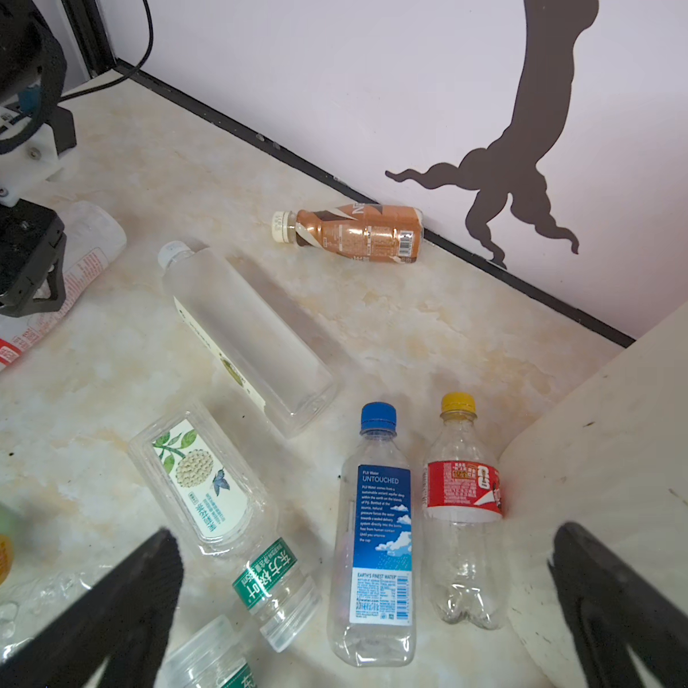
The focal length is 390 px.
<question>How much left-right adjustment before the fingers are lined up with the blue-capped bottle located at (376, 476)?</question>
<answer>10 millimeters to the right</answer>
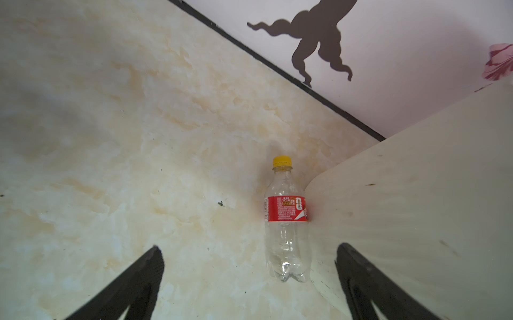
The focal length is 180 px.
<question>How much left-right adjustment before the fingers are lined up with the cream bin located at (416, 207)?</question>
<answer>122 millimeters to the right</answer>
